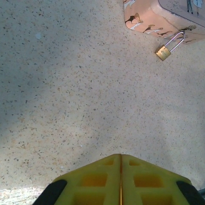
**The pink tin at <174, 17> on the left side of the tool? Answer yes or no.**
no

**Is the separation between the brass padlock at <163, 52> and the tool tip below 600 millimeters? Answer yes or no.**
yes

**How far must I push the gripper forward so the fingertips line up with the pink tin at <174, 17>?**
271 millimeters

